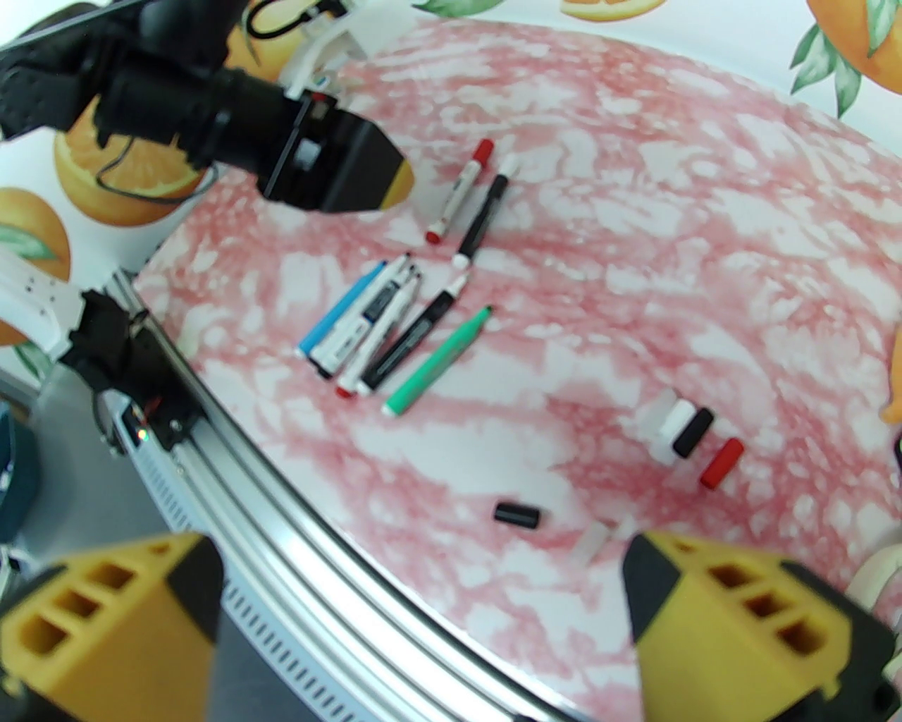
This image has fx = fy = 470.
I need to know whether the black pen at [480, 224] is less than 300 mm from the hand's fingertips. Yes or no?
No
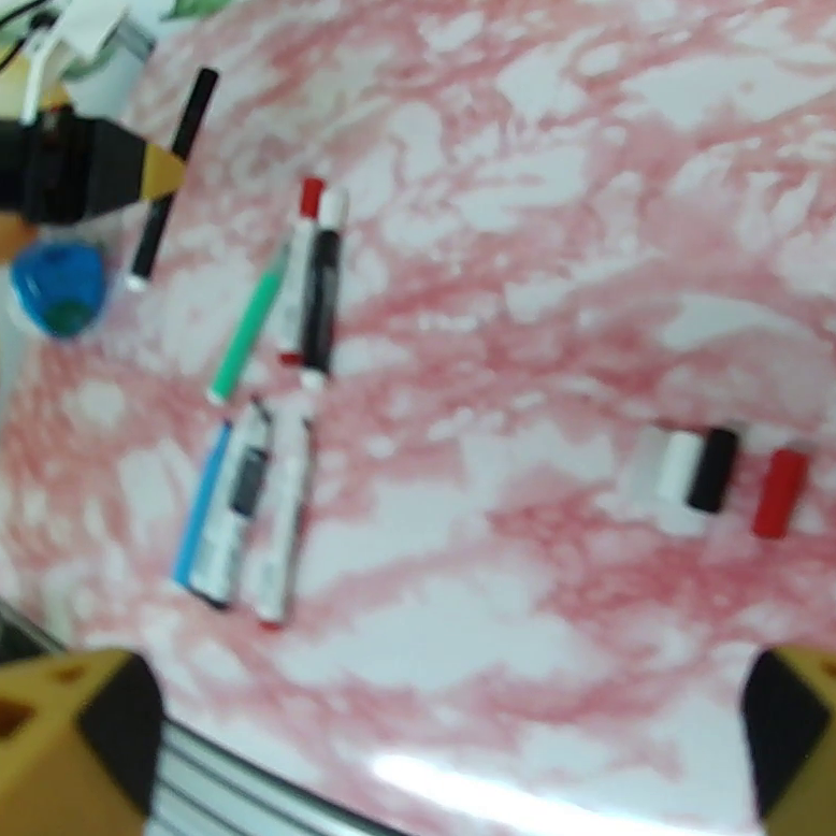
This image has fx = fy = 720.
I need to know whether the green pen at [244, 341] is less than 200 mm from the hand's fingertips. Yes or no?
No
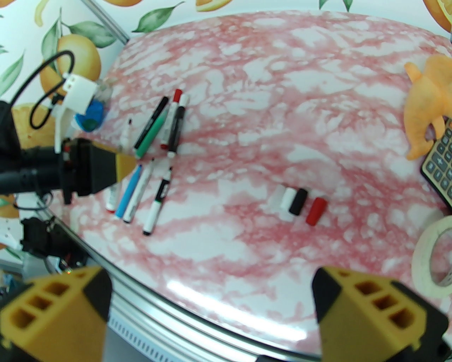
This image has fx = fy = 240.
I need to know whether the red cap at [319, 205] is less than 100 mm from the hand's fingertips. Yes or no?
No
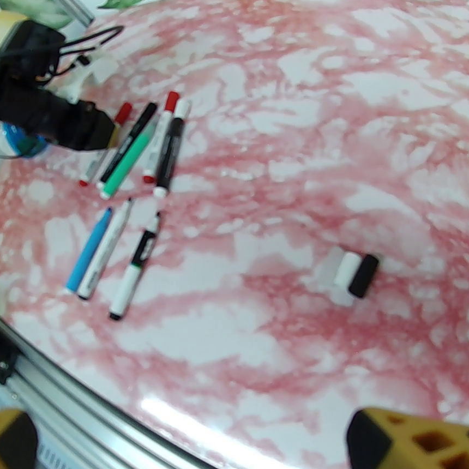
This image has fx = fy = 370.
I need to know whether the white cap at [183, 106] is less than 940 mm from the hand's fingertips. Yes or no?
Yes
